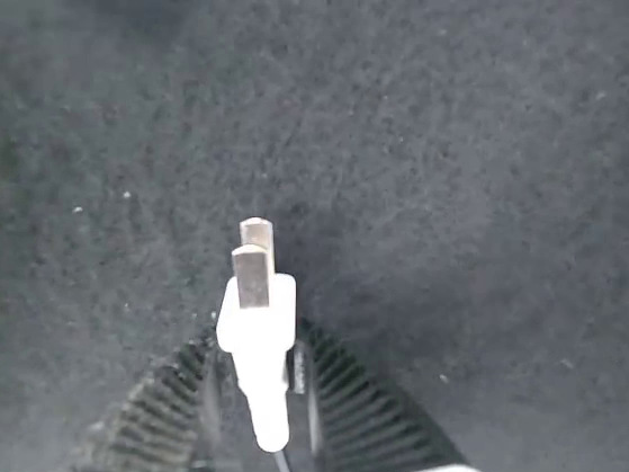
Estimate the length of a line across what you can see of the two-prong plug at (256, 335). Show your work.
Actual size ≈ 1.6 cm
Edges: (217, 335), (295, 335)
Apparent size = 295 - 217 = 78 px
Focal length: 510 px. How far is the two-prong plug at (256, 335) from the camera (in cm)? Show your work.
Depth = focal length * actual size / apparent size = 510 * 1.6 / 78 = 10.5 cm
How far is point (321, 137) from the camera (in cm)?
10.7
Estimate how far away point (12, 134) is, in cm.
10.7
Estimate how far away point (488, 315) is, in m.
0.123
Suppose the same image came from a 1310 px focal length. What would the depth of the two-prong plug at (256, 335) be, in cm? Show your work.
Depth = focal length * actual size / apparent size = 1310 * 1.6 / 78 = 26.9 cm
